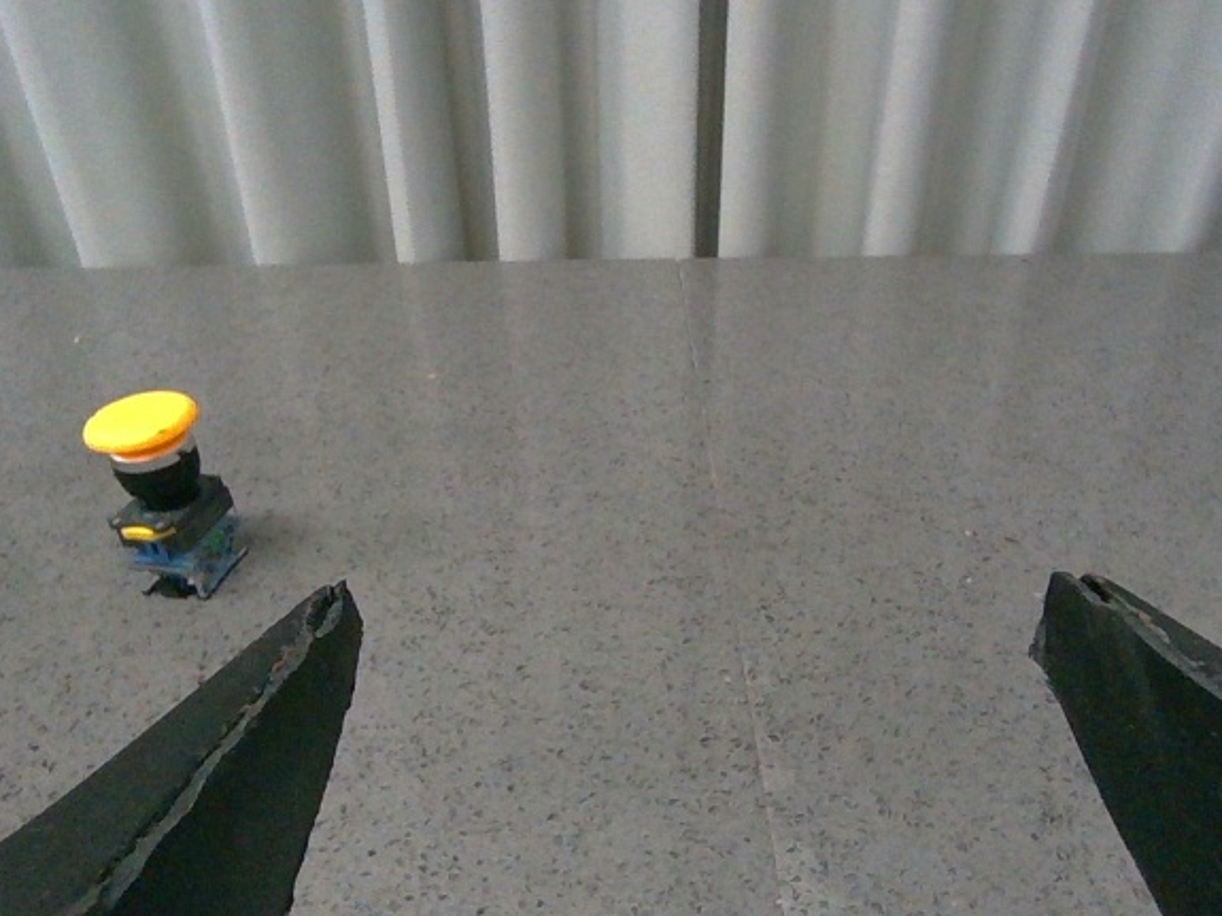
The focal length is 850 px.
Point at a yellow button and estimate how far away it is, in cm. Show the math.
Pixel: (141, 426)
Edges: (86, 423), (192, 423)
Apparent span = 192 − 86 = 106 px
True span ≈ 3.8 cm
Distance from the camera = focal length × true span / apparent span = 850 × 3.8 / 106 = 30.5 cm
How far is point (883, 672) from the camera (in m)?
0.298
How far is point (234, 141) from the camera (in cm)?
63.4
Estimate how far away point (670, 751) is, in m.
0.272
